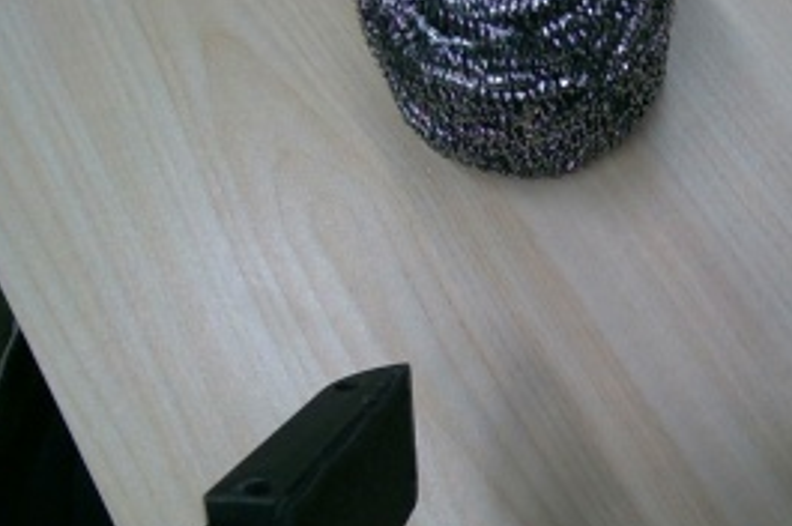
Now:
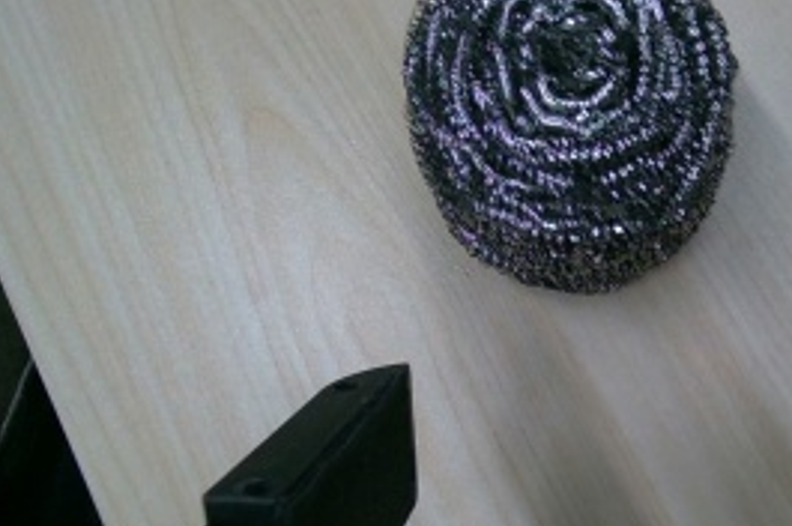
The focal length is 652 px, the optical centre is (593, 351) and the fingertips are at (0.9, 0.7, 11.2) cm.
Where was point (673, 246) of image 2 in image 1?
[624, 116]
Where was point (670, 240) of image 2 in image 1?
[620, 104]
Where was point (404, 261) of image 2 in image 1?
[366, 167]
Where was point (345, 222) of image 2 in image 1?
[305, 134]
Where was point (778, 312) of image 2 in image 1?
[738, 190]
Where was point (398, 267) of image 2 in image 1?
[360, 173]
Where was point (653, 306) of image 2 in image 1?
[612, 191]
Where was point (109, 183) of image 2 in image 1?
[71, 116]
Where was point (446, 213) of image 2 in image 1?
[396, 89]
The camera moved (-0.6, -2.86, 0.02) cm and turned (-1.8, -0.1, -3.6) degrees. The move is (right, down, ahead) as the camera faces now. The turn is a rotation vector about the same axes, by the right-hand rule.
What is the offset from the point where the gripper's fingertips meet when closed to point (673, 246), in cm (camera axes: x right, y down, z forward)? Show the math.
Same point in image 1: (624, 116)
Lens distortion: small
Corrected for the turn = (624, 116) rotated by (1.8, 0.1, 3.6) degrees = (641, 95)
Disparity in y = 95 - 246 = -151 px
Pixels from centre = 95 - 351 = -256 px
Depth = (focal length × move down - pixels from centre × move ahead) / disparity = (652 × (-2.86) - (-256) × 0.02) / (-151) = (-1864.72 - (-5.12)) / (-151) = -1859.6 / (-151) = 12.3 cm
Right of the camera = (x - centre x) × depth / focal length = (673 - 593) × 12.3 / 652 = 1.5 cm
Down from the camera = (y - centre y) × depth / focal length = (246 - 351) × 12.3 / 652 = -2.0 cm
From the fingertips = (right, down, depth) - fingertips = (1.5, -2.0, 12.3) - (0.9, 0.7, 11.2) = (0.6, -2.7, 1.1) cm
Between the fingers? no
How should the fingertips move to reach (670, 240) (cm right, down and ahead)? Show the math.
Same point in image 1: (620, 104)
Lens distortion: small
Corrected for the turn = (620, 104) rotated by (1.8, 0.1, 3.6) degrees = (638, 83)
Disparity in y = 83 - 240 = -157 px
Pixels from centre = 83 - 351 = -268 px
Depth = (focal length × move down - pixels from centre × move ahead) / disparity = (652 × (-2.86) - (-268) × 0.02) / (-157) = (-1864.72 - (-5.36)) / (-157) = -1859.36 / (-157) = 11.8 cm
Right of the camera = (x - centre x) × depth / focal length = (670 - 593) × 11.8 / 652 = 1.4 cm
Down from the camera = (y - centre y) × depth / focal length = (240 - 351) × 11.8 / 652 = -2.0 cm
From the fingertips = (right, down, depth) - fingertips = (1.4, -2.0, 11.8) - (0.9, 0.7, 11.2) = (0.5, -2.7, 0.6) cm
Between the fingers? no
